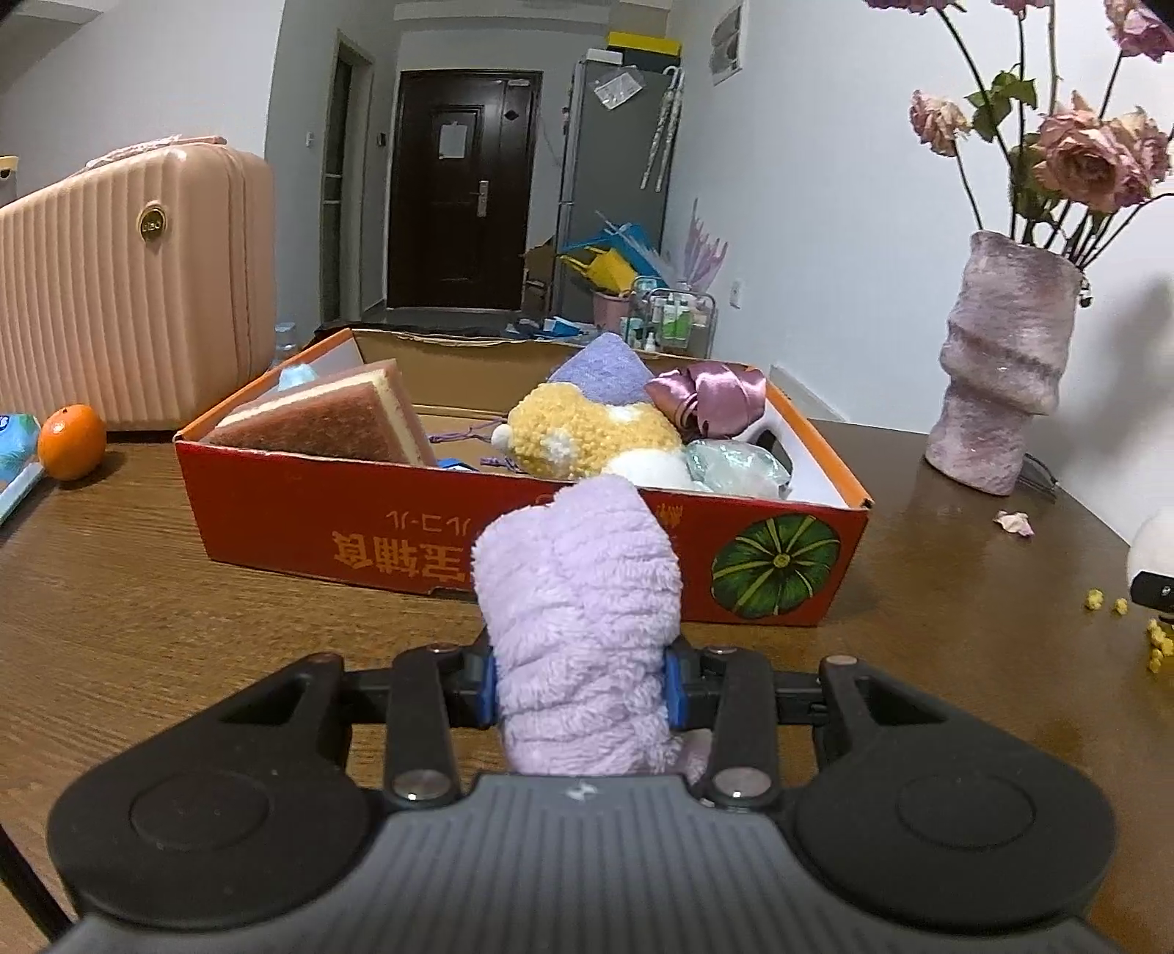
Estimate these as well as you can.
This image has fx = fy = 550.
Operator: Should I advise someone starting from the layered brown sponge located at (x=331, y=423) to search to the right in the image for the yellow plush toy located at (x=588, y=434)?
Robot: Yes
Operator: If the image is rotated 180 degrees, which side of the layered brown sponge located at (x=331, y=423) does the satin pink bow located at (x=709, y=393) end up on: left or right?
Robot: Left
Operator: If you spun the picture half a turn, which of the satin pink bow located at (x=709, y=393) or the fluffy lilac plush roll located at (x=580, y=610) would sit higher in the frame?
Robot: The fluffy lilac plush roll
